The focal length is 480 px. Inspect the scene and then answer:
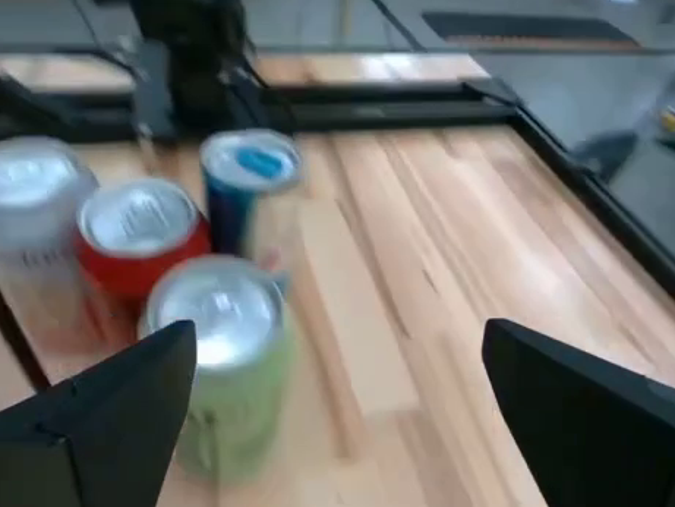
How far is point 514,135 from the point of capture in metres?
0.568

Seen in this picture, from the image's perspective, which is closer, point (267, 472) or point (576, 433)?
point (576, 433)

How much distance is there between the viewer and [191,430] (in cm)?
19.7

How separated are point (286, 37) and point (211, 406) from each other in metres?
2.749

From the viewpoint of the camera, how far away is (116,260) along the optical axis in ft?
0.668

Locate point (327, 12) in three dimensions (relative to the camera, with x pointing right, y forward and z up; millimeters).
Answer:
(-68, 2943, 1498)

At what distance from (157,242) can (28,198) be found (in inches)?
2.85

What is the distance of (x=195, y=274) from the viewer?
7.73 inches

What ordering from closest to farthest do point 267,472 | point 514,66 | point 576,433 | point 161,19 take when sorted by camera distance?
point 576,433 → point 267,472 → point 161,19 → point 514,66

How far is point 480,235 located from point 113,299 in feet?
1.062

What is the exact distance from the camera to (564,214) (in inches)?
18.78

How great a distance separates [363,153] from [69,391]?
45.1 centimetres

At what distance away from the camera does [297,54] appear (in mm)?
613

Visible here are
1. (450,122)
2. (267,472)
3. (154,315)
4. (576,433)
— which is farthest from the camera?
(450,122)

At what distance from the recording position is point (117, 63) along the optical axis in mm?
530

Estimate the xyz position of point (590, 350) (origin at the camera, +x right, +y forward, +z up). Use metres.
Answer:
(0.188, 0.366, -0.073)

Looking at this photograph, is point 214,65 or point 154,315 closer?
point 154,315

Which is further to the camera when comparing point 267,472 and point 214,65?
point 214,65

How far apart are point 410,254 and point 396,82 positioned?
0.281 meters

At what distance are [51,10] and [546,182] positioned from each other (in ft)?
9.206

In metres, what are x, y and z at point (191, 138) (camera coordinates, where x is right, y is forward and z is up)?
(-0.142, 0.448, 0.111)

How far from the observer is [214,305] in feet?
0.620

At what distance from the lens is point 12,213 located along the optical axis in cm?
21.4
